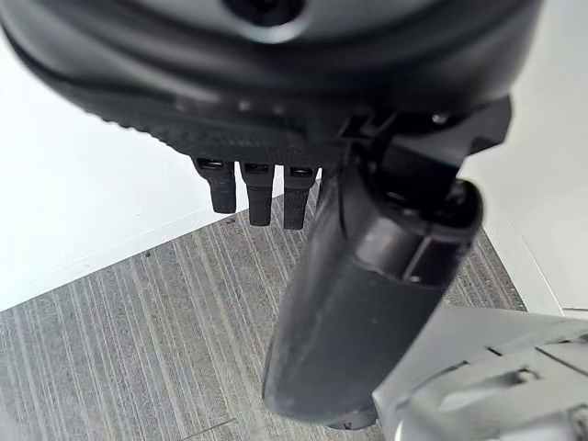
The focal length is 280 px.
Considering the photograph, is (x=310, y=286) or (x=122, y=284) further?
(x=122, y=284)

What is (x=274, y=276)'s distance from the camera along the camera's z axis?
63.2 centimetres

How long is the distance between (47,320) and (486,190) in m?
1.072

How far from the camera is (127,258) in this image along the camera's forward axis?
26.31 inches

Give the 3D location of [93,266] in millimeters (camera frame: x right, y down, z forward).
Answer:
(-510, 85, 669)

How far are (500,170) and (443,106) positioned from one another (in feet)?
2.036

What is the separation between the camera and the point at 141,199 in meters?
0.517

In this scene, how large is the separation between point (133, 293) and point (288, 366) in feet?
2.337

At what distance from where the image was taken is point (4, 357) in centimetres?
67.3

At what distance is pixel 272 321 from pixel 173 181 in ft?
1.159

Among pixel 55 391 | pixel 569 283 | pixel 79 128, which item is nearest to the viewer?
pixel 79 128

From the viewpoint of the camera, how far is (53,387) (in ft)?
2.136

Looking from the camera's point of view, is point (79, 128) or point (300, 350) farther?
point (79, 128)

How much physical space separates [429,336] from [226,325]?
583 mm

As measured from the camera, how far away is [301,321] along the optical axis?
2.60 inches

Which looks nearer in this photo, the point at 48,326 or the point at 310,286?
the point at 310,286

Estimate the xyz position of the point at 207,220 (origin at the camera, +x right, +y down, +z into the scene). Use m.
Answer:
(-0.229, -0.024, 0.641)

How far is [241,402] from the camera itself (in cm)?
60.7

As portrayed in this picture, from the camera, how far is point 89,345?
2.143 feet

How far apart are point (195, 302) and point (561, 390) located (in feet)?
2.195

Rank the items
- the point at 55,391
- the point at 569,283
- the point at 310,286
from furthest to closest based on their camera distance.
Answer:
1. the point at 55,391
2. the point at 569,283
3. the point at 310,286

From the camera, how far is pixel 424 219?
0.160ft

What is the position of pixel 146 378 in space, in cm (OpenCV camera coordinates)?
(-36.2, 33.0, 63.1)
